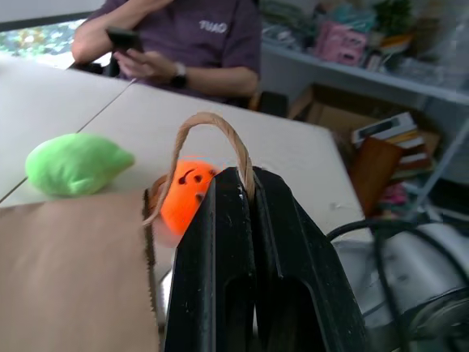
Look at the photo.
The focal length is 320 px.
* **the green plush length estimate (centimetres):** 10.0
* **range to the green plush (centimetres):** 30.5
